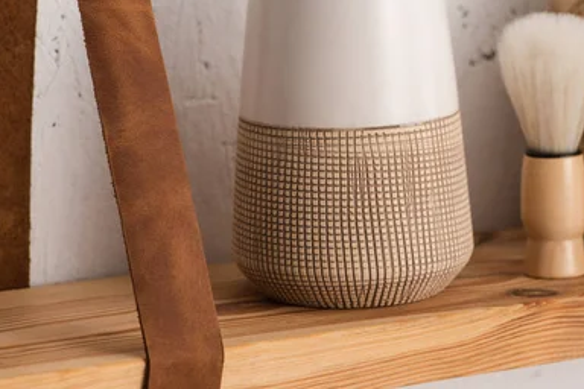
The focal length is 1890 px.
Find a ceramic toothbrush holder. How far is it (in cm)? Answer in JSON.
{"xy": [349, 142], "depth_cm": 64.2}
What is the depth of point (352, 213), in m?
0.641
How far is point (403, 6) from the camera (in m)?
0.650
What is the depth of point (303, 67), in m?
0.646
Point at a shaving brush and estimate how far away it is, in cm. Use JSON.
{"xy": [552, 131], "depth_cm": 68.8}
